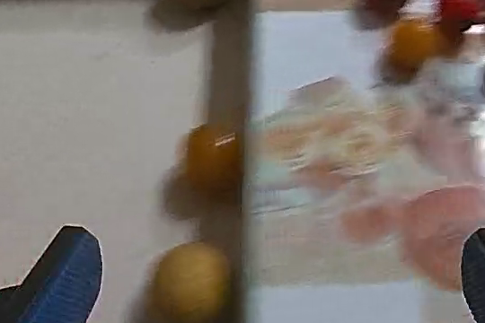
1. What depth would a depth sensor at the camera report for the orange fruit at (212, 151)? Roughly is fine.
about 18 cm
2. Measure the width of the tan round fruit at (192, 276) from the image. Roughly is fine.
about 2 cm
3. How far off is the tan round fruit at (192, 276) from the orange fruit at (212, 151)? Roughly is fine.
about 5 cm
